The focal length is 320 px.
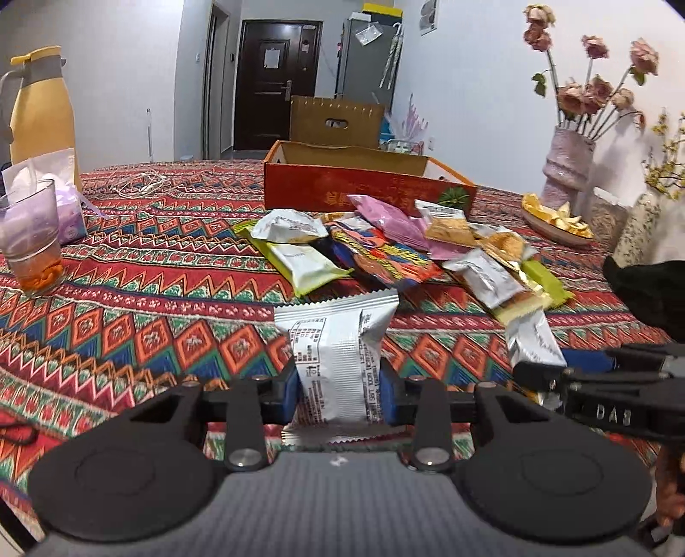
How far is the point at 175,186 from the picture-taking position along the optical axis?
1.698 feet

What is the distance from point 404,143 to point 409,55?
42.29 inches

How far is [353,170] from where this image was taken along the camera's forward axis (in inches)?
16.77

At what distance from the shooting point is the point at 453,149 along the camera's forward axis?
1594 millimetres

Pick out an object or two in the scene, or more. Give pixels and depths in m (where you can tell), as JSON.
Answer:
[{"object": "white snack packet", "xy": [335, 343], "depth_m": 0.123}, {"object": "glass", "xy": [30, 248]}, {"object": "open red cardboard box", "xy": [363, 191]}, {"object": "patterned red tablecloth", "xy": [150, 300], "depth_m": 0.249}]

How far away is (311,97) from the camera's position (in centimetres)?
117.7

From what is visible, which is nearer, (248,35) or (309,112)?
(309,112)

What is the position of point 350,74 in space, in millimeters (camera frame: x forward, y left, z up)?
(2591, -95, 2016)

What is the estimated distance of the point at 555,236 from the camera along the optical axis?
0.504 meters

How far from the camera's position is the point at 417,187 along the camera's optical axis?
0.447 meters

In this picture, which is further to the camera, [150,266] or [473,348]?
[150,266]

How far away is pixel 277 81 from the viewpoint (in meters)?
3.961

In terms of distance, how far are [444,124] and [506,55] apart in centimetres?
70.4

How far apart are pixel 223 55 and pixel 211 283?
14.266 ft

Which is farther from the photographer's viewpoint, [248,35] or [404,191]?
[248,35]

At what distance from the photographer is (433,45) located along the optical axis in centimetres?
171.4

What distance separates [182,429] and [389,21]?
11.466 feet

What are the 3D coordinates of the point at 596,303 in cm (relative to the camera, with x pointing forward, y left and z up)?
(33.6, -35.2, -2.5)
